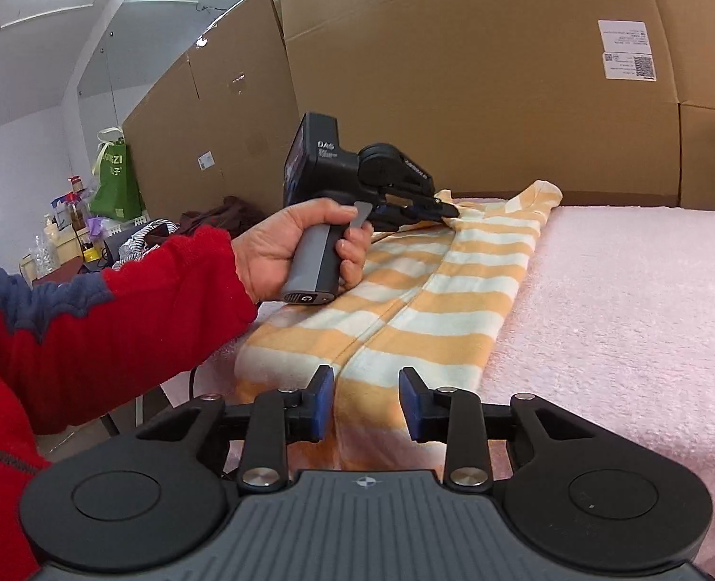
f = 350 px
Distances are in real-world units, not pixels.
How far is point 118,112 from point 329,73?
1348 millimetres
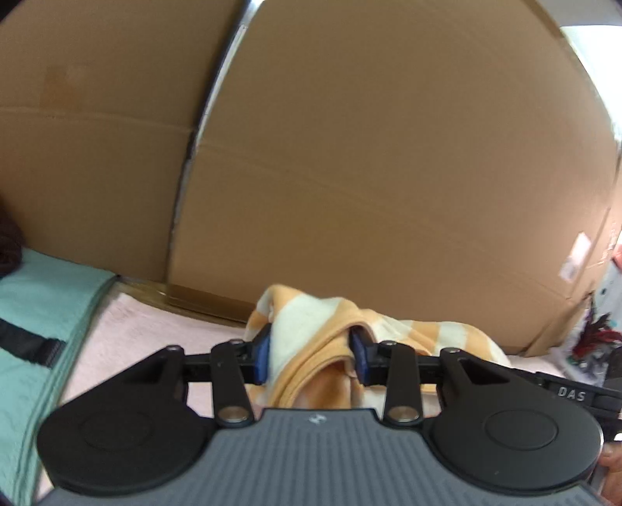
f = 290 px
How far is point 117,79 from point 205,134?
123 millimetres
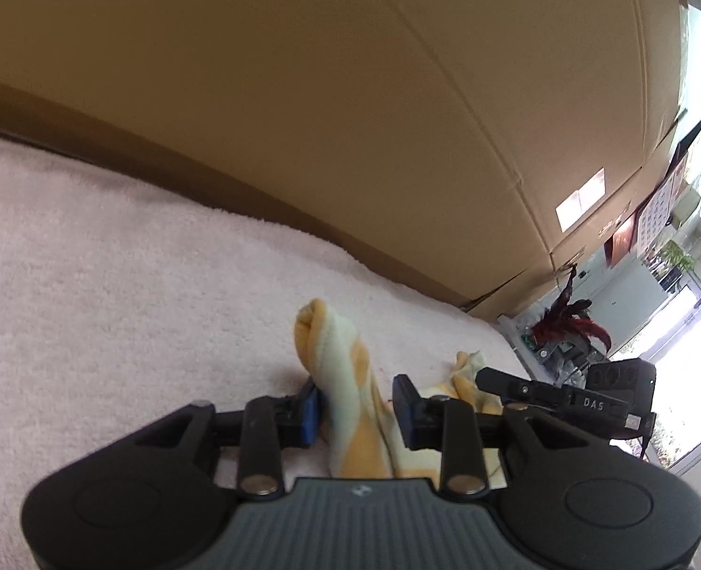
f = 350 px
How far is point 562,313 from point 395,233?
491 millimetres
